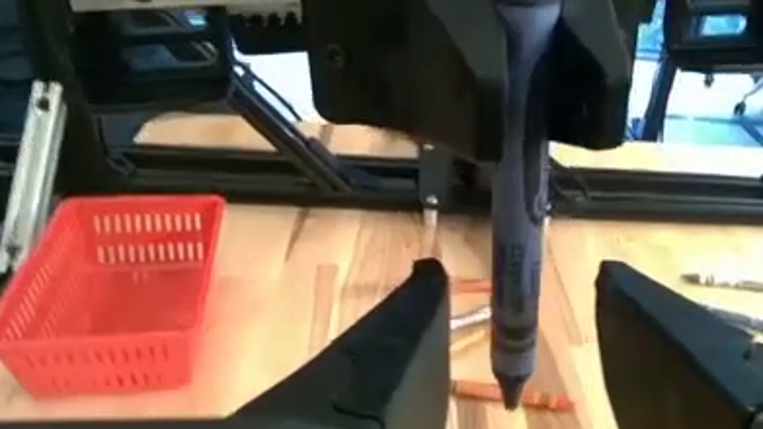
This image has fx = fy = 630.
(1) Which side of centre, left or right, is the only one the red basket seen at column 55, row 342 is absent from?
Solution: right
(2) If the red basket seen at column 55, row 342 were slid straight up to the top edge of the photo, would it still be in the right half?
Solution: no
